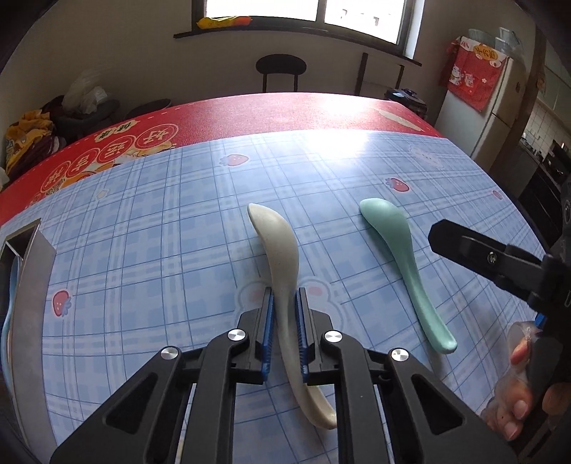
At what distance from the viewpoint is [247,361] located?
0.069 m

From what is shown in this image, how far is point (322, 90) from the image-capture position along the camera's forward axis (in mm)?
1044

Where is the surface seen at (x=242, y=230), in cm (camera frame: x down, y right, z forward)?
(-0.5, -3.1, 16.1)

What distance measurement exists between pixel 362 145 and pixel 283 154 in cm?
11.5

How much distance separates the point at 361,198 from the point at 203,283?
0.153 m

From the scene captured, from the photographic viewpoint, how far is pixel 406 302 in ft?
0.432

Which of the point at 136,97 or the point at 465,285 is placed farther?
the point at 136,97

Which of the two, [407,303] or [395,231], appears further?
[395,231]

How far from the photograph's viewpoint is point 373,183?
0.693 ft

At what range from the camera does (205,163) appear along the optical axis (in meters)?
0.213

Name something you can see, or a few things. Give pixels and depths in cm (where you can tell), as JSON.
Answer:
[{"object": "metal utensil box", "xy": [30, 286]}, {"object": "red mat", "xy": [214, 121], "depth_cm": 28.4}, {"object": "teal spoon", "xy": [403, 257], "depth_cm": 14.4}, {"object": "cream spoon", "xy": [282, 257], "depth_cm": 12.5}]

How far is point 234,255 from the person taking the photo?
0.147 m

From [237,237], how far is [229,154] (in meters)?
0.117

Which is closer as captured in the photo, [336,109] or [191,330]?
[191,330]

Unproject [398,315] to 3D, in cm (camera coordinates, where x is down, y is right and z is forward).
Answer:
(5.2, 7.6, 12.5)

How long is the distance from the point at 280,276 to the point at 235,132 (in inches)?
8.62

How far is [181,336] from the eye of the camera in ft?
0.358

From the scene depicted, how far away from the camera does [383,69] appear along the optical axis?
0.992 m
